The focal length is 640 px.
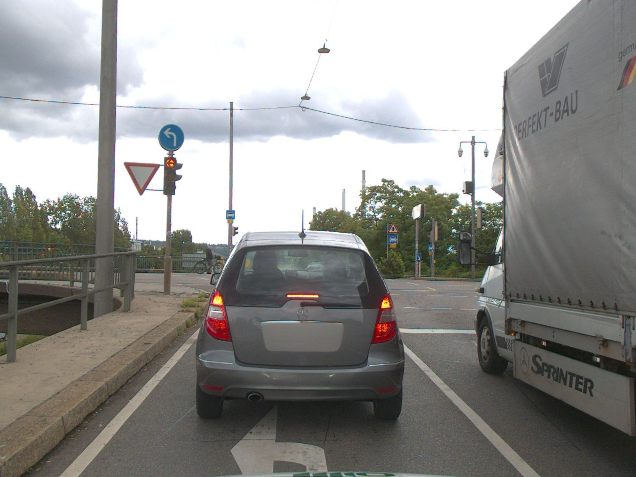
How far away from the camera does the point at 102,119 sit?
37.5ft

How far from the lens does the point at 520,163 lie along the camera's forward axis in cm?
607

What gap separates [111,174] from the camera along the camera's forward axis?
11.4 m

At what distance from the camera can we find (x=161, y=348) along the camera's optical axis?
26.9 ft

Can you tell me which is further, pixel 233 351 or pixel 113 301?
pixel 113 301

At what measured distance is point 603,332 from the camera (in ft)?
14.7

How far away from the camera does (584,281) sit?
15.6ft

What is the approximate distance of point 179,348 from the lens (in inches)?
341

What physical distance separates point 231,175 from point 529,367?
41341 mm

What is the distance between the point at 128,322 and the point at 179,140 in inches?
247

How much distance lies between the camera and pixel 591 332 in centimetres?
472

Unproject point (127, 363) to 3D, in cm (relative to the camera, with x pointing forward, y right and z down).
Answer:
(669, -199, 125)

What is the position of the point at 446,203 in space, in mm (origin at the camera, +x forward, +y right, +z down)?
(58077, 11548, -2983)

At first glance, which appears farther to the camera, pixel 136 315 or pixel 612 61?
pixel 136 315

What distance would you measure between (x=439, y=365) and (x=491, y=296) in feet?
3.43

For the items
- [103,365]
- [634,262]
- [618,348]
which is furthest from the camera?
[103,365]

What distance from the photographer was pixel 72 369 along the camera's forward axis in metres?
6.33

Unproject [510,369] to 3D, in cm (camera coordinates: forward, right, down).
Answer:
(747, 224, 145)

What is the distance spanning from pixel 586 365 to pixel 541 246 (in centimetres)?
105

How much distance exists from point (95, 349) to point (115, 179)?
4802mm

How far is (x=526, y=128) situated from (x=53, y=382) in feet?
15.7

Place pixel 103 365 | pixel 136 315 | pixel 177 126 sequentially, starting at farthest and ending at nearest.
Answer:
pixel 177 126 → pixel 136 315 → pixel 103 365

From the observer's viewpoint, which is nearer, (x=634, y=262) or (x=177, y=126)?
(x=634, y=262)
